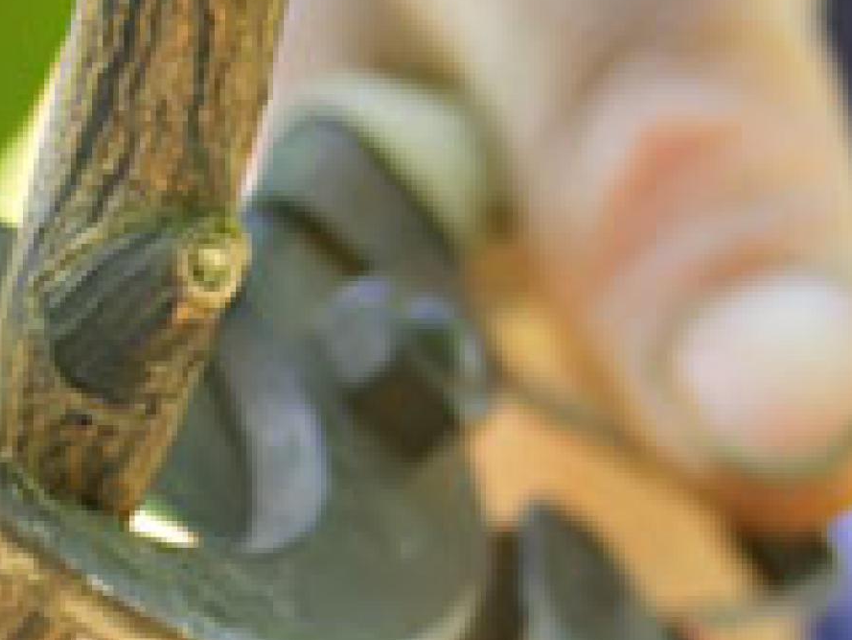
**Question:** Which is nearer to us in this shot, the pruning shears at (357, 502) or the surface at (531, 144)?
**Answer:** the pruning shears at (357, 502)

**Question:** Using depth, how far is the metal screw head at (405, 364) from the shears jaw at (242, 463)?
**Answer:** 30 mm

**Question:** Range to the shears jaw at (242, 463)?
**Answer:** 333 mm

**Question:** how far away is the metal screw head at (405, 364) from the camera in this shot
**Answer:** 359 mm

